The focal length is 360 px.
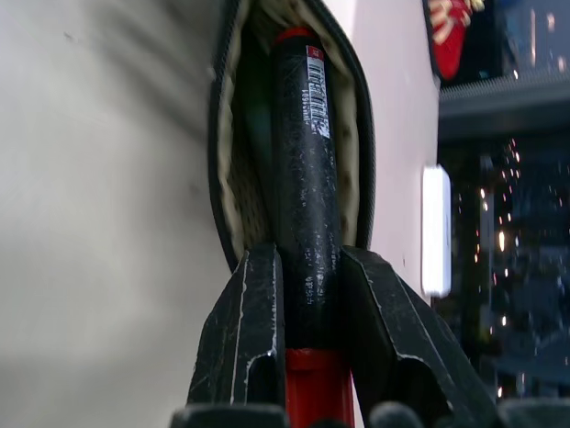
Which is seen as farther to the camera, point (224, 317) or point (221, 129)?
point (221, 129)

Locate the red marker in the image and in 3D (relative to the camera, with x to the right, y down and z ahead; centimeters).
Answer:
(306, 178), at (0.6, -1.0, 9.9)

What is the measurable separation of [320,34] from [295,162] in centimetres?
4.4

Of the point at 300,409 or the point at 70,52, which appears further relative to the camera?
the point at 70,52

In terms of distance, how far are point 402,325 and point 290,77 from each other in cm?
7.8

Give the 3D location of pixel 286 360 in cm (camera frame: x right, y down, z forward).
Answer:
(0.0, 3.3, 8.1)

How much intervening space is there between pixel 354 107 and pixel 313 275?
0.067 m

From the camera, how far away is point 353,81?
0.124 m

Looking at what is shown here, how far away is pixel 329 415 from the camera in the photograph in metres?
0.078

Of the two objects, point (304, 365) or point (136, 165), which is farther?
point (136, 165)

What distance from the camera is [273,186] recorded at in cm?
10.5

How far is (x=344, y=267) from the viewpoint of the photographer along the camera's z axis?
90mm

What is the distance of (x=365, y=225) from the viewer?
0.123m

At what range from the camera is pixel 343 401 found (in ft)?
0.264

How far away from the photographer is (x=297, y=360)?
3.17 inches

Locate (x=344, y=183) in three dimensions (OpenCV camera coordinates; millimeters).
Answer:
(20, -10, 122)

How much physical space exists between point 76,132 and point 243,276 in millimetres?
89

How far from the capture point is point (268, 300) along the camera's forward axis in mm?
68
